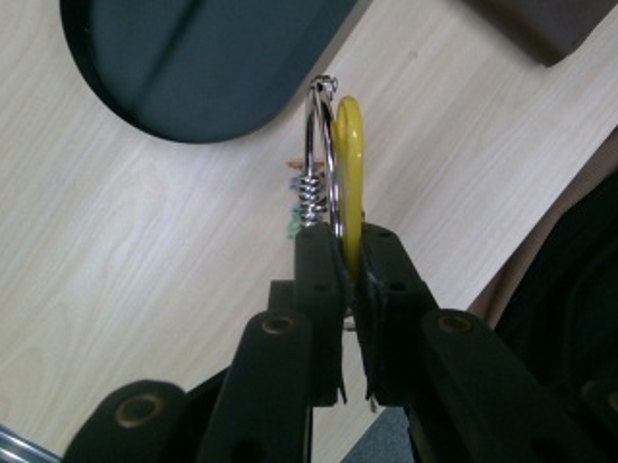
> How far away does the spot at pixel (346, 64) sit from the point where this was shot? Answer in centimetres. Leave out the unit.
28.6
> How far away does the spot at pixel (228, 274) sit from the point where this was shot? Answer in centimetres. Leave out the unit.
31.0
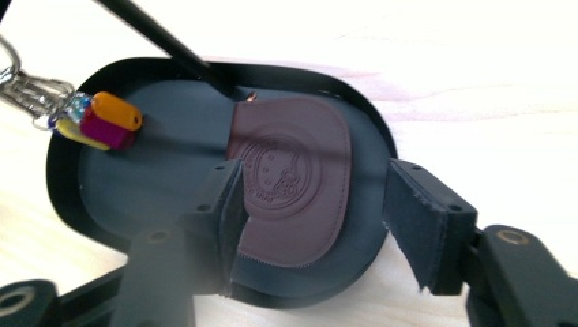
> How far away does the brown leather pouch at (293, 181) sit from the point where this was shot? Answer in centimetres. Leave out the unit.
19.2
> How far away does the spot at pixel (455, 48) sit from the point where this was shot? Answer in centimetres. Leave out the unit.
19.8
